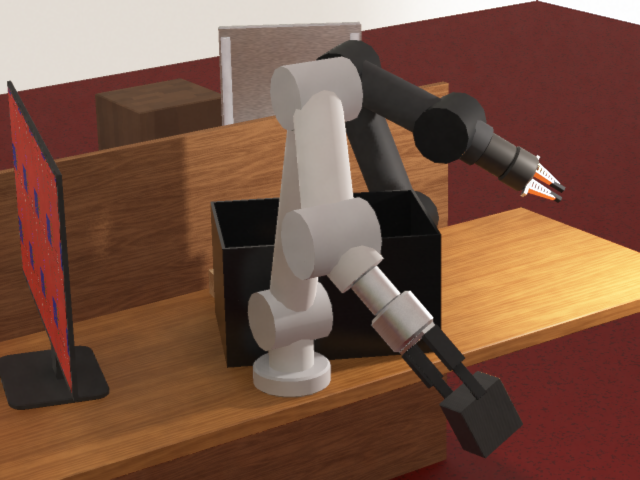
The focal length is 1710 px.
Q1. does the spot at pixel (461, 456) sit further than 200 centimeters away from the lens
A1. Yes

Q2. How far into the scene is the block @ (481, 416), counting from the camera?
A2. 238 centimeters

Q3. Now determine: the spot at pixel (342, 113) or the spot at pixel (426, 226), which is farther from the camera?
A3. The spot at pixel (426, 226)

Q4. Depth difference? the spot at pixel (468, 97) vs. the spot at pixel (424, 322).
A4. 82 centimeters

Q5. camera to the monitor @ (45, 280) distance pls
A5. 282 centimeters

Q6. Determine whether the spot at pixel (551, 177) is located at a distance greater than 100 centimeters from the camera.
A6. Yes

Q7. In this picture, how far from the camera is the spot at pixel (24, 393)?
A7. 287 centimeters

